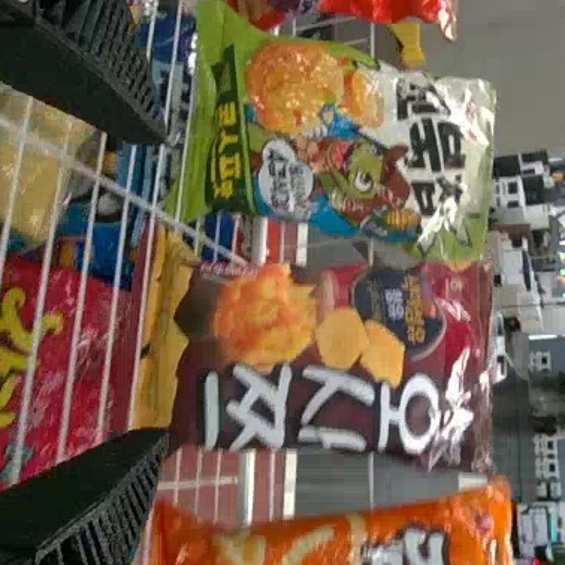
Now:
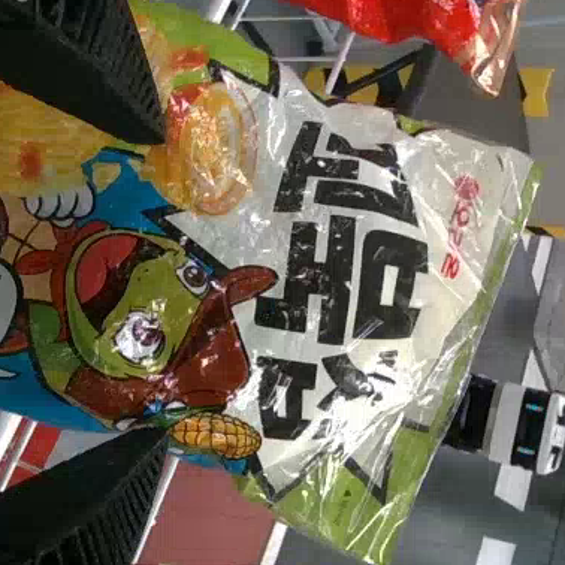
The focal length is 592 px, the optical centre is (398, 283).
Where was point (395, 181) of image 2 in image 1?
[440, 100]
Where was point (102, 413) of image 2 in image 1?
[355, 220]
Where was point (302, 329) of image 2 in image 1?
[424, 167]
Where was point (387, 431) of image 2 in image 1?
[465, 207]
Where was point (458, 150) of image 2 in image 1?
[458, 83]
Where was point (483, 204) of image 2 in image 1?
[476, 105]
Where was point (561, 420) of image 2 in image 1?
[499, 332]
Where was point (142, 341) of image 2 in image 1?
[364, 183]
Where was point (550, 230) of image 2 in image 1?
hidden
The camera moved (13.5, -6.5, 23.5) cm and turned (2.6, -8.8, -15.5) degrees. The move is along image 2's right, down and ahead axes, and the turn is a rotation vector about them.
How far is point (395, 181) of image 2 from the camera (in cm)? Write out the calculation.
Match in image 1: (440, 100)
Lens distortion: small
Corrected for the turn = (440, 100) rotated by (-2.6, 8.8, 15.5) degrees = (576, 154)
Disparity in x = 576 - 395 = 181 px
Pixels from centre = 576 - 398 = 178 px
Depth = (focal length · move right - pixels from centre · move ahead) / disparity = (592 · 13.5 - 178 · 23.5) / 181 = (7992 - 4183) / 181 = 3809 / 181 = 21.0 cm
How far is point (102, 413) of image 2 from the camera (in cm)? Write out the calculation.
Match in image 1: (355, 220)
Lens distortion: small
Corrected for the turn = (355, 220) rotated by (-2.6, 8.8, 15.5) degrees = (460, 250)
Disparity in x = 460 - 102 = 358 px
Pixels from centre = 460 - 398 = 62 px
Depth = (focal length · move right - pixels from centre · move ahead) / disparity = (592 · 13.5 - 62 · 23.5) / 358 = (7992 - 1457) / 358 = 6535 / 358 = 18.3 cm
